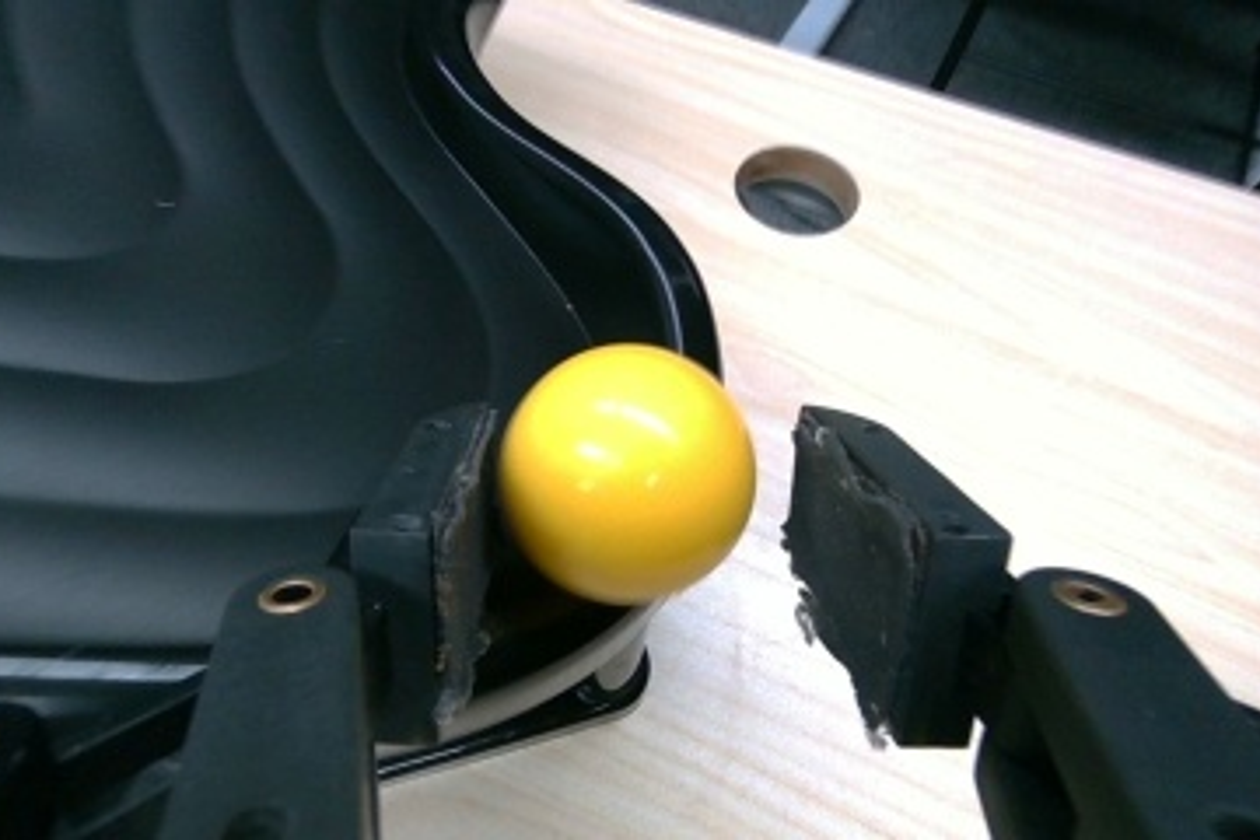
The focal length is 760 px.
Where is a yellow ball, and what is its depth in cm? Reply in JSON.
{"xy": [624, 453], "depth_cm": 9.2}
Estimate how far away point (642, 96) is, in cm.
33.0
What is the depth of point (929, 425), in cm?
25.0
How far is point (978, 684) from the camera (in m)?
0.073
